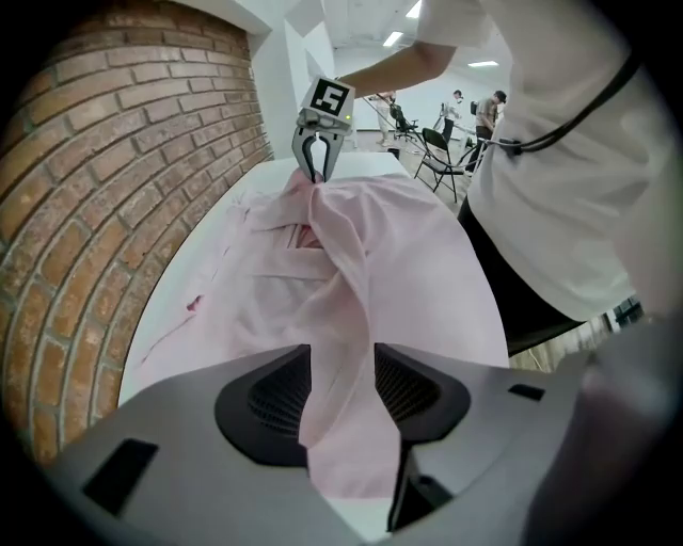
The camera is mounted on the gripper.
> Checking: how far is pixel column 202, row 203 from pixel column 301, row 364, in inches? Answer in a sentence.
The segment joining pixel column 202, row 203 and pixel column 301, row 364 has a length of 21.5 in.
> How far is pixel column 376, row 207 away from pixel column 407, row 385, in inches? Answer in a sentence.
As the crow flies, pixel column 376, row 207 to pixel column 407, row 385 is 10.6 in.
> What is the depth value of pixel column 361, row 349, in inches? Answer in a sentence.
Pixel column 361, row 349 sits 5.7 in from the camera.
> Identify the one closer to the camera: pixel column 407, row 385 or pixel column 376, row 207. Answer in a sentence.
Of pixel column 407, row 385 and pixel column 376, row 207, the camera is closer to pixel column 407, row 385.
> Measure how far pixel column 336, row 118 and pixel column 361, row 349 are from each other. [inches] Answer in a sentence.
Pixel column 361, row 349 lies at a distance from pixel column 336, row 118 of about 14.3 in.
